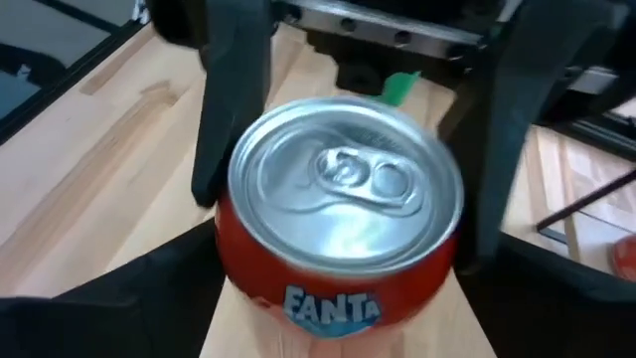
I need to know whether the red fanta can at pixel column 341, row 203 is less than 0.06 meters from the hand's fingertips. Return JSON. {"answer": true}
